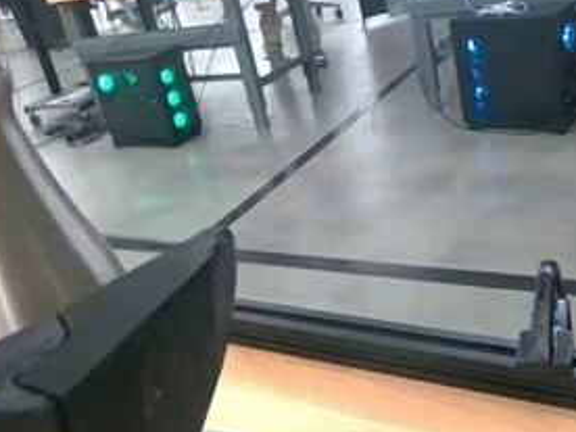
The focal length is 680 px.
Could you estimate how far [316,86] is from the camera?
3316mm

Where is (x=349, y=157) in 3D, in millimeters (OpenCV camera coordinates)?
(226, -211, 2413)

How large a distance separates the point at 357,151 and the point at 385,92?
2.284 feet

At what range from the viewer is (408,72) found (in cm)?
322.3

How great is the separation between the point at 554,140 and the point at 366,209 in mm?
700

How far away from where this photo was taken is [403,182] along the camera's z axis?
6.974 ft

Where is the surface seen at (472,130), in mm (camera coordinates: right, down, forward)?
(674, -310, 2385)

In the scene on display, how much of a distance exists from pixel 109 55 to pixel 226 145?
0.694 m

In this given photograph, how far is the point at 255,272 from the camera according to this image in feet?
6.025

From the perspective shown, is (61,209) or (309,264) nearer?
(61,209)

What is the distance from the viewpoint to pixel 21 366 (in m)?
0.069

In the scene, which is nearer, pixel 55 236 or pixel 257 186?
pixel 55 236

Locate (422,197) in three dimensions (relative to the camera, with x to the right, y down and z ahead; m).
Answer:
(0.408, -0.057, 2.005)

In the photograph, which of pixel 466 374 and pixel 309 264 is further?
pixel 309 264

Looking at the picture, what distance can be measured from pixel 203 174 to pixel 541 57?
1275 millimetres

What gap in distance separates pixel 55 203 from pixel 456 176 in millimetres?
1964

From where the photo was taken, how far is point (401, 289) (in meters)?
1.586

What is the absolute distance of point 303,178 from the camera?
232.7 cm

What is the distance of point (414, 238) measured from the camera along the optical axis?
178.1 centimetres

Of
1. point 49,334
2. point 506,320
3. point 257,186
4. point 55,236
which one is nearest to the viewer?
point 49,334

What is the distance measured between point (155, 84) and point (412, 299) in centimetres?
177.2

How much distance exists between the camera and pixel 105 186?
269.0 centimetres

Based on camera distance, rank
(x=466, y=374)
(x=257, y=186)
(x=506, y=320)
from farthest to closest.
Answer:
1. (x=257, y=186)
2. (x=506, y=320)
3. (x=466, y=374)
